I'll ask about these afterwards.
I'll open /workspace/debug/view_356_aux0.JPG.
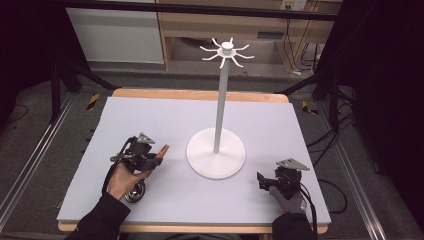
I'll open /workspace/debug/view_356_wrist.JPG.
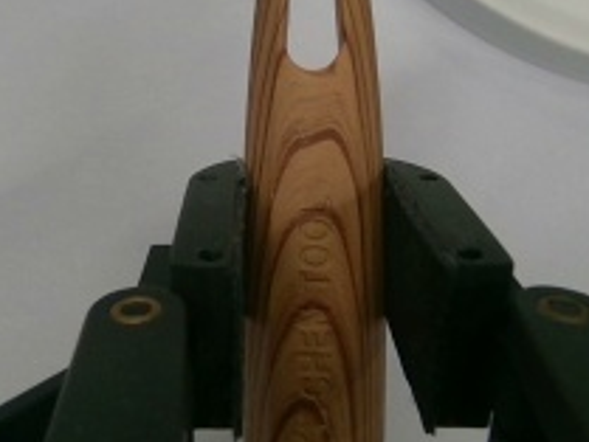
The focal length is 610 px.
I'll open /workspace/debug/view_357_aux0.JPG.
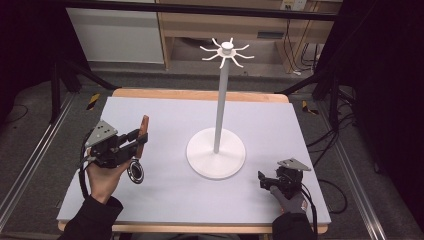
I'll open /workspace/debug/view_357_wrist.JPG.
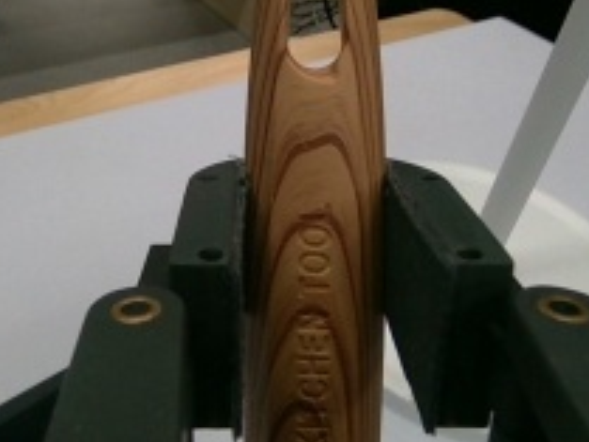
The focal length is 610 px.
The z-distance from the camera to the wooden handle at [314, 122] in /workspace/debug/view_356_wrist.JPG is 92 millimeters.
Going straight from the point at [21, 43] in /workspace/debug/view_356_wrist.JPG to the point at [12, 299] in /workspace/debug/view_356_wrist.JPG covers 70 millimeters.
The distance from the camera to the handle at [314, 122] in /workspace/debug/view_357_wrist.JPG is 93 millimeters.
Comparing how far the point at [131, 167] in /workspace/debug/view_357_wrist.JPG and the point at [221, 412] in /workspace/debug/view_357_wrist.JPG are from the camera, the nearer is the point at [221, 412] in /workspace/debug/view_357_wrist.JPG.
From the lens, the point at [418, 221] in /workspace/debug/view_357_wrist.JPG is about 85 millimeters away.
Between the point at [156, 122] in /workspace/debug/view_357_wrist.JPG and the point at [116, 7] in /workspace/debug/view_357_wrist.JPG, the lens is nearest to the point at [156, 122] in /workspace/debug/view_357_wrist.JPG.
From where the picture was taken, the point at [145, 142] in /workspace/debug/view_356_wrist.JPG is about 156 millimeters away.
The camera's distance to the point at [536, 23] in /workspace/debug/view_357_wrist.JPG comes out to 1294 millimeters.
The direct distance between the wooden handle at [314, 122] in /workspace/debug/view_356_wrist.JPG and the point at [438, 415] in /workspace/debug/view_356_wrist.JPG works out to 44 millimeters.
